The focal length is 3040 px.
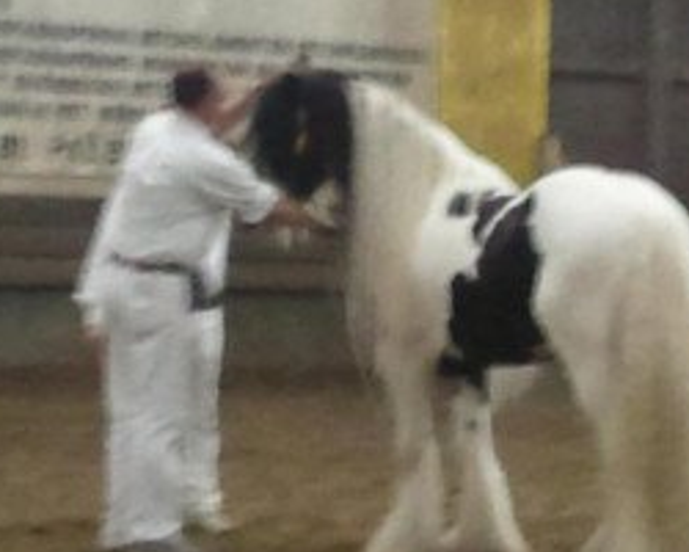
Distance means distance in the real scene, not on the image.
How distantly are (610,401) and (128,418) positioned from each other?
1743mm

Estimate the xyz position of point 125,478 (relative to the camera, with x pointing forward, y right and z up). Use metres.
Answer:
(10.27, -0.74, -0.68)

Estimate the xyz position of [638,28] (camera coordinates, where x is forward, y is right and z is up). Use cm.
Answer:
(2236, 217, 182)

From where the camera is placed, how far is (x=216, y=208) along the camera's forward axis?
1036 centimetres

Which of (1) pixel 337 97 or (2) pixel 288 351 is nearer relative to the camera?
(1) pixel 337 97

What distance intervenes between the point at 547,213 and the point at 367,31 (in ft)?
35.7

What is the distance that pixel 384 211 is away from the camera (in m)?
10.3

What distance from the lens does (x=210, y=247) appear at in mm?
10457

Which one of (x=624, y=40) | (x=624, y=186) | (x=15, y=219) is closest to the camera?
(x=624, y=186)

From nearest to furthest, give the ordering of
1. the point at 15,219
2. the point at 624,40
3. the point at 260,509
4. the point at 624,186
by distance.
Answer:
the point at 624,186 → the point at 260,509 → the point at 15,219 → the point at 624,40

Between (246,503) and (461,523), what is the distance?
8.28ft

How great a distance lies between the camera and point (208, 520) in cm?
1144

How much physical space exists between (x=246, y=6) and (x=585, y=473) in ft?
21.4

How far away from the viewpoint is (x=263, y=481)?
13.7 meters

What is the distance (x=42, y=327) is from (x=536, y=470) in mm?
5618

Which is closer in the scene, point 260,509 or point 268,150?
point 268,150

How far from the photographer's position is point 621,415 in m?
9.42

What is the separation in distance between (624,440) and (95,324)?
2020 mm

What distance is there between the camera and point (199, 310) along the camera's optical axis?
10.5m

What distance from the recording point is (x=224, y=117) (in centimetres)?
1052

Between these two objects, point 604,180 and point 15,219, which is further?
point 15,219

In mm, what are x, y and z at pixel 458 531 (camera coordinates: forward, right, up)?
(10237, 385, -857)

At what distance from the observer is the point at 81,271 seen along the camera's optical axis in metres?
19.1
